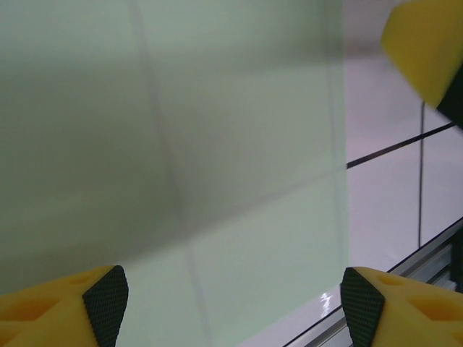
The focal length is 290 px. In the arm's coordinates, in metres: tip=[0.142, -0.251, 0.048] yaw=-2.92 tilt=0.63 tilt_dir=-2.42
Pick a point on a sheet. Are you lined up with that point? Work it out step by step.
Sheet: pixel (217, 144)
Going straight down, the gripper lands at: (183, 237)
Error right in the image ~ 0.017 m
Error up in the image ~ 0.041 m
Image right, in the arm's axes = (cos(yaw), sin(yaw)) = (cos(-2.92), sin(-2.92)) = (-0.976, -0.220)
Image up, in the arm's axes = (-sin(yaw), cos(yaw)) = (0.220, -0.976)
Move = error right * image right + error up * image up = 0.017 * (-0.976, -0.220) + 0.041 * (0.220, -0.976) = (-0.008, -0.044) m
New position = tip + move = (0.142, -0.251) + (-0.008, -0.044) = (0.134, -0.295) m
Length of the move = sqrt((-0.008)**2 + (-0.044)**2) = 0.045 m
Lined up (within 0.02 m)? 0.045 >= 0.02, so no
